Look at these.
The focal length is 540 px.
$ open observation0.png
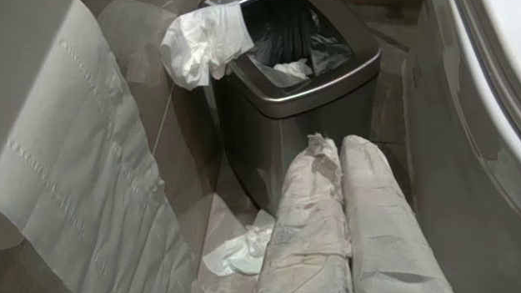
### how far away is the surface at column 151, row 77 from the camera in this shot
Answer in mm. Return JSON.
{"result_mm": 644}

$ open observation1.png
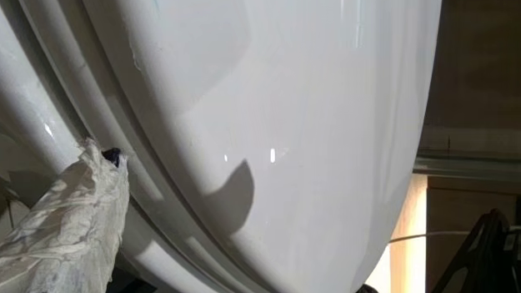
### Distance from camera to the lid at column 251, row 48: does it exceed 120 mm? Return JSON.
{"result": true}

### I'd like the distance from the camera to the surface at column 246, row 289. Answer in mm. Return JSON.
{"result_mm": 204}

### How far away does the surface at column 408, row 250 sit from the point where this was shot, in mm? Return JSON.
{"result_mm": 1285}

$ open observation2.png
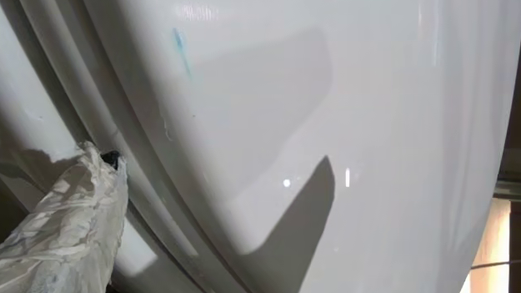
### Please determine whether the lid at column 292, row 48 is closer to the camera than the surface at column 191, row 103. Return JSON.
{"result": false}

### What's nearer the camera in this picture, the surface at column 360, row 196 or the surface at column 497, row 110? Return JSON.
{"result": "surface at column 360, row 196"}

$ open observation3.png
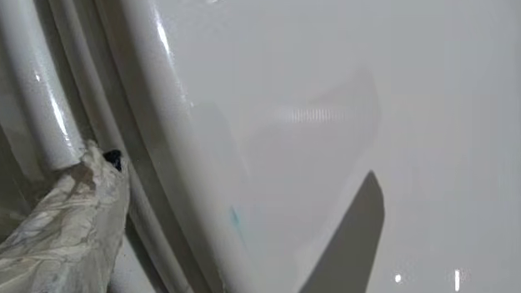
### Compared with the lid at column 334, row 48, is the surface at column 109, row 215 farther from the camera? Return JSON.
{"result": false}

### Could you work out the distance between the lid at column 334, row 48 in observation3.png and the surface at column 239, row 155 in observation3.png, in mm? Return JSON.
{"result_mm": 43}

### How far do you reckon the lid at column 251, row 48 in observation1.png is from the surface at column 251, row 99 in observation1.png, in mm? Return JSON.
{"result_mm": 16}

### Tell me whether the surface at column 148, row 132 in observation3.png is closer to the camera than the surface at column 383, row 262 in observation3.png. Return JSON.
{"result": true}

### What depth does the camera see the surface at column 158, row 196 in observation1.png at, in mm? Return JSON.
{"result_mm": 166}

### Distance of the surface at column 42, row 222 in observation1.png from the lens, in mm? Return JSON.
{"result_mm": 101}

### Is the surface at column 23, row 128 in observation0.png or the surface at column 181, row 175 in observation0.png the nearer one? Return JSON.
{"result": "surface at column 23, row 128 in observation0.png"}

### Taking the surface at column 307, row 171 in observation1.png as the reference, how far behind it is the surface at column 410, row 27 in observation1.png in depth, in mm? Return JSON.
{"result_mm": 103}

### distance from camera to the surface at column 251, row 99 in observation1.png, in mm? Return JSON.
{"result_mm": 175}

